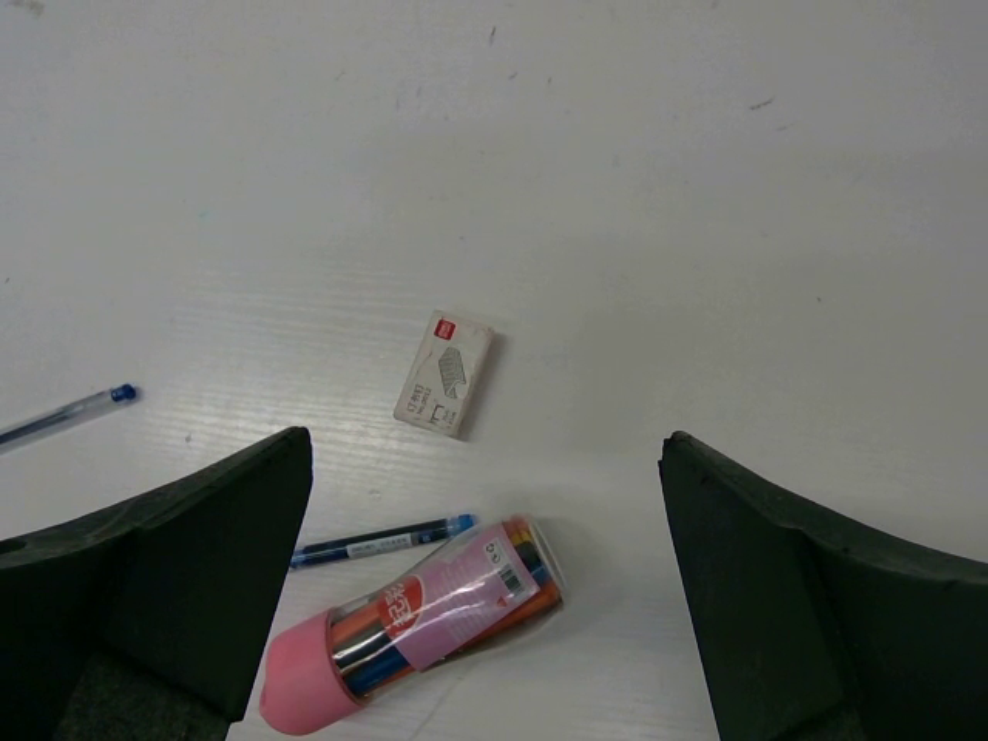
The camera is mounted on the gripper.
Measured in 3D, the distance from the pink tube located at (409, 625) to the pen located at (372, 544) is 5 centimeters.
